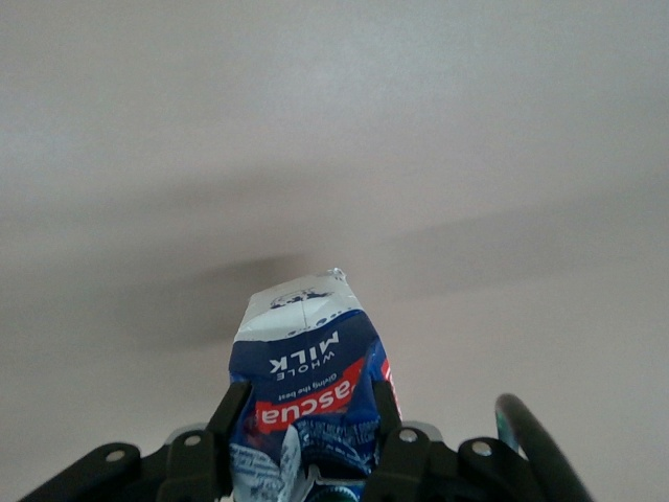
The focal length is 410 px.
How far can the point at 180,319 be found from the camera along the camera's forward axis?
0.461m

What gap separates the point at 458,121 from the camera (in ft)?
1.364

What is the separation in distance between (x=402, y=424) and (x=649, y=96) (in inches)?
18.95

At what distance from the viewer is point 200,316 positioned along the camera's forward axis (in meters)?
0.462

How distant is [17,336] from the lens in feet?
1.486

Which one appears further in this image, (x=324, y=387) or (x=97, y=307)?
(x=97, y=307)

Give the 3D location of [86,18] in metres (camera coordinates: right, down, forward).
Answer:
(-0.227, -0.213, 0.363)

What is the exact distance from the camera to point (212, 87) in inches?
15.32

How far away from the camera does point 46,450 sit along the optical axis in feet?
1.650

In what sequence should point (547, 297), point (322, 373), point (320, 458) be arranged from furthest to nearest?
1. point (547, 297)
2. point (322, 373)
3. point (320, 458)

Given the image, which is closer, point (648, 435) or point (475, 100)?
point (475, 100)

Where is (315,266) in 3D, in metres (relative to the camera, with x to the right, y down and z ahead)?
(-0.024, 0.015, 0.454)

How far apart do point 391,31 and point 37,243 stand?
0.422 metres

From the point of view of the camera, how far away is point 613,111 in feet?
1.391

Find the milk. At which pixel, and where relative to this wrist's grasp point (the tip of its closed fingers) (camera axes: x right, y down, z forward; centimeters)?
(307, 367), offset (0.0, -1.7, -1.2)

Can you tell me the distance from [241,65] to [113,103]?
0.129 metres

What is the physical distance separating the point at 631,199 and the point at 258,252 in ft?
1.398

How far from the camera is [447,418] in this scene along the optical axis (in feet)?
1.752
